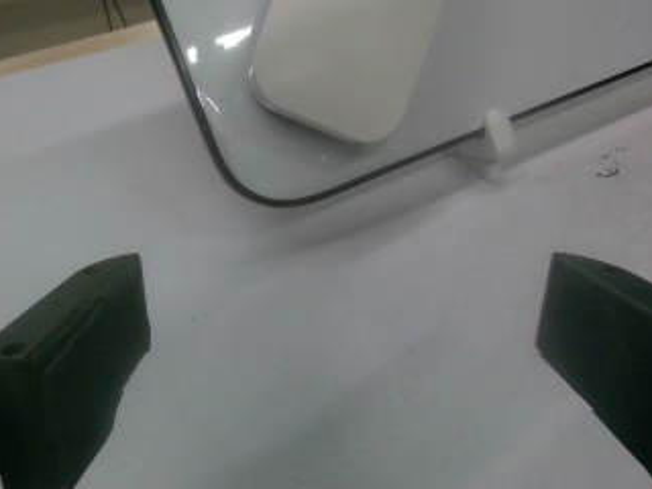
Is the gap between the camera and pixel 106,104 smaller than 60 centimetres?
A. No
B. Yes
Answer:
B. Yes
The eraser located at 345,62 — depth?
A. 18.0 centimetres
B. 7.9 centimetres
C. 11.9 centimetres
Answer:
A. 18.0 centimetres
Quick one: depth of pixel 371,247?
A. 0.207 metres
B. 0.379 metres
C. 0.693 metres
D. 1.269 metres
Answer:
A. 0.207 metres
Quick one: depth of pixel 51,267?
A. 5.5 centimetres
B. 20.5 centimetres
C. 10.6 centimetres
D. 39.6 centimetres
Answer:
B. 20.5 centimetres
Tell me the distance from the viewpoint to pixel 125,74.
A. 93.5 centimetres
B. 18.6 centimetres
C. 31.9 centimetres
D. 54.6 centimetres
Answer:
C. 31.9 centimetres
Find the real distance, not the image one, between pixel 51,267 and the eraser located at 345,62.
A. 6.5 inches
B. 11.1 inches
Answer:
A. 6.5 inches
